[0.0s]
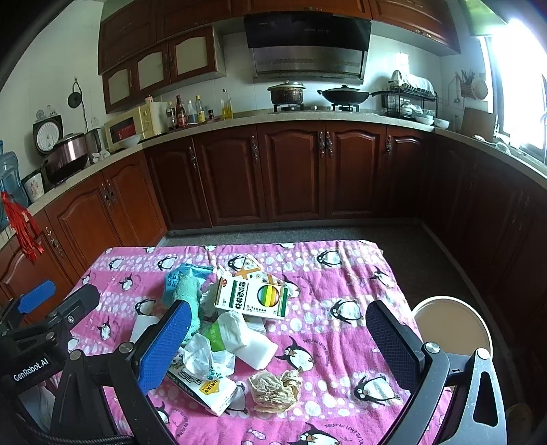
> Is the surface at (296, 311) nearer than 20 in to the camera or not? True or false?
true
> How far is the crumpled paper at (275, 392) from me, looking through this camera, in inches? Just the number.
7.7
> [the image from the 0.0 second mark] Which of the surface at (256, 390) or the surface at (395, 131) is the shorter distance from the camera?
surface at (256, 390)
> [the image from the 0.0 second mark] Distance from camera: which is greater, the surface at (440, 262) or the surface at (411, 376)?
surface at (440, 262)
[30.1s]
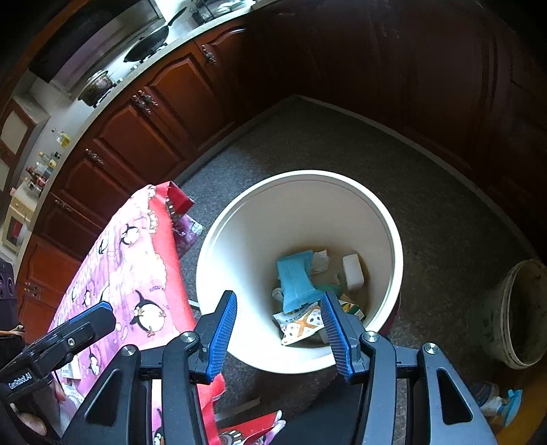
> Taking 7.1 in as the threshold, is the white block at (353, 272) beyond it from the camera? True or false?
true
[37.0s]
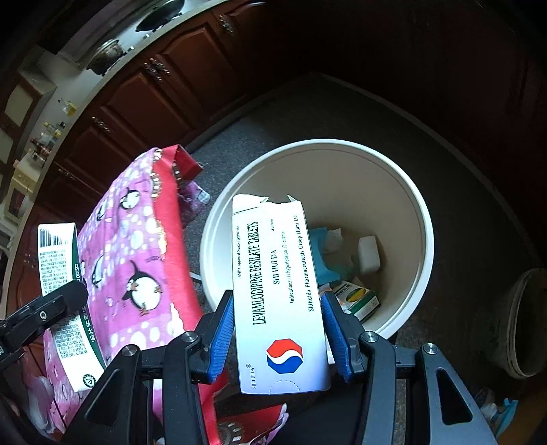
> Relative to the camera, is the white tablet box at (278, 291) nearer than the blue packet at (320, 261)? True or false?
true
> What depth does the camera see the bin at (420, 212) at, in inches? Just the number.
7.3
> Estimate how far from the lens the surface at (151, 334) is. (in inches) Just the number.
5.6
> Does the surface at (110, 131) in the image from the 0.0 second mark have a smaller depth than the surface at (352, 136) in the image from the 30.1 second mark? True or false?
false
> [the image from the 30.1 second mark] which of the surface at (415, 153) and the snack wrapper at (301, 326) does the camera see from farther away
surface at (415, 153)
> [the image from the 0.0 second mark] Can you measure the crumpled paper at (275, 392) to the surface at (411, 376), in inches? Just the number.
7.5
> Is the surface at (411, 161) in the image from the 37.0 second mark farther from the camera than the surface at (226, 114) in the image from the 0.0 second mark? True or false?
false
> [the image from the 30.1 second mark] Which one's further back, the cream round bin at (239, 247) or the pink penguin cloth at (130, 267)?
cream round bin
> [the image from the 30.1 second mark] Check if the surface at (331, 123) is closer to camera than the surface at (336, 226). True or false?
false
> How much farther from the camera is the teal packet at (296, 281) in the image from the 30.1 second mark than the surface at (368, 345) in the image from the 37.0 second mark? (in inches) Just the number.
13.8
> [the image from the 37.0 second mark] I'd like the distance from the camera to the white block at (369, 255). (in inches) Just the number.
14.3
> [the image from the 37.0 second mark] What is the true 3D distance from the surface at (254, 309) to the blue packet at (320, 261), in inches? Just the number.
11.6
